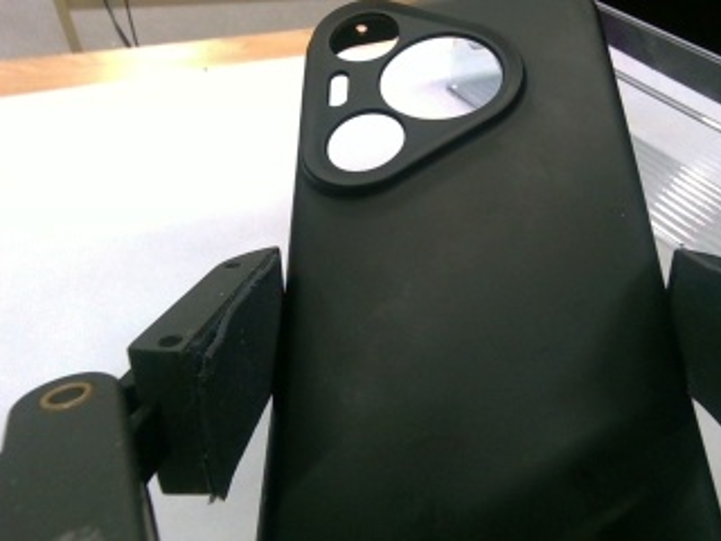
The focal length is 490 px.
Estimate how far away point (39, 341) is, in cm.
18.7
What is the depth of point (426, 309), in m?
0.087
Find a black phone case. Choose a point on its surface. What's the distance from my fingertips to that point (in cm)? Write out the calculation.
Where the fingertips would meet: at (467, 279), depth ≈ 11.2 cm
Black phone case: at (485, 418), depth ≈ 8.0 cm
Ahead = object depth - fingertip depth = 8.0 - 11.2 = -3.2 cm
Right of the fingertips ≈ 0.0 cm
Down from the fingertips ≈ 2.2 cm
Distance = sqrt(ahead^2 + right^2 + down^2) = sqrt((-3.2)^2 + 0.0^2 + 2.2^2) = 3.9 cm
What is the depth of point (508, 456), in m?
0.077
